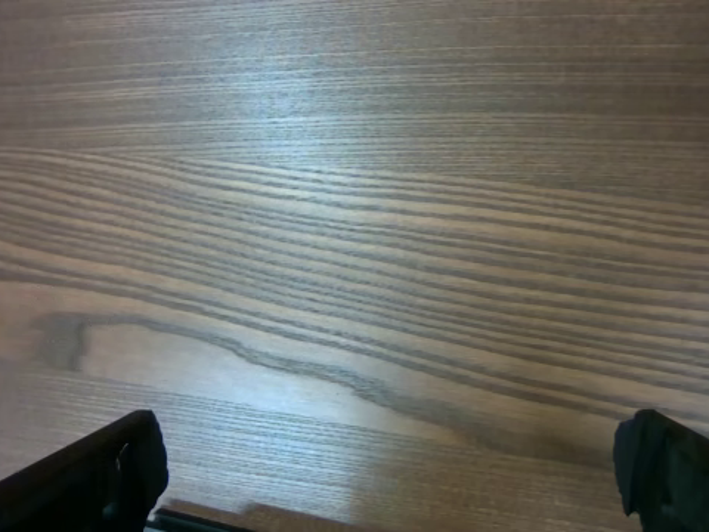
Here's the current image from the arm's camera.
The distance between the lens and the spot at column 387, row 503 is 28.6 cm.
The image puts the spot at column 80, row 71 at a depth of 33.2 cm.
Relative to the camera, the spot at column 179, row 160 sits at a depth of 31.3 cm.
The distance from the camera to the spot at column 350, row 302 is 28.4 cm.
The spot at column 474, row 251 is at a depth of 25.9 cm.
